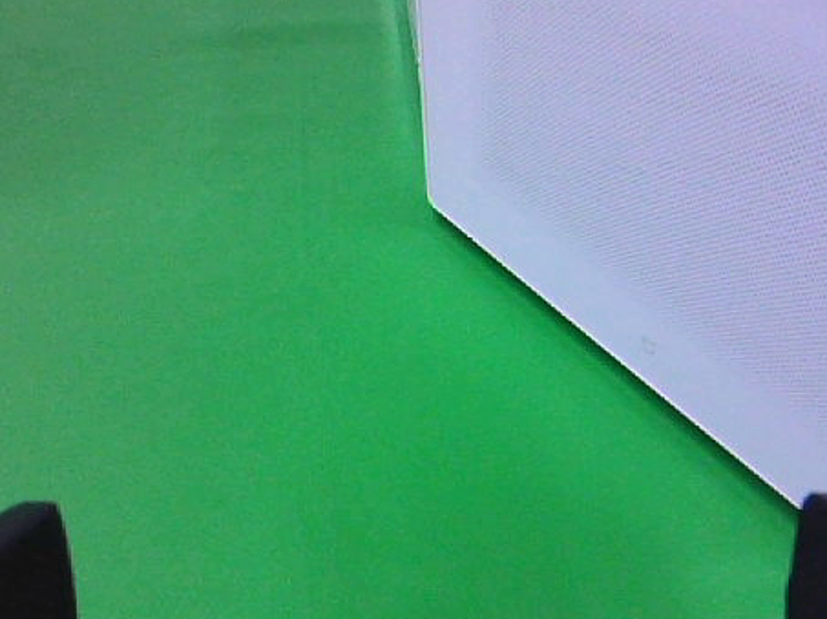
the white box-shaped microwave oven at x=736, y=145 lateral position vs fingertips ... Right by 11.2 cm.
the white box-shaped microwave oven at x=736, y=145 forward distance from tips along the approach axis ... 22.5 cm.
gripper-frame vertical shift to the white box-shaped microwave oven at x=736, y=145 ... Up by 1.9 cm.
